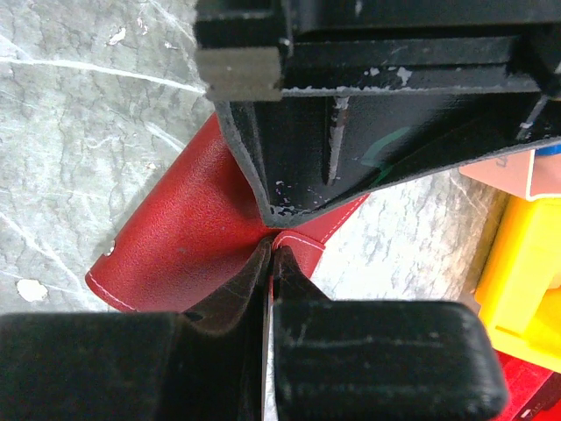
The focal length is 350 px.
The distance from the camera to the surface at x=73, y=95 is 11.5 cm.
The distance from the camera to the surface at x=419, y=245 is 21.4 cm.
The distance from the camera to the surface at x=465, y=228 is 22.5 cm.
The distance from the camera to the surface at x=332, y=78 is 5.4 cm.
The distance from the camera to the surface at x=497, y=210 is 23.0 cm.
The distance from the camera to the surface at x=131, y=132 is 12.7 cm.
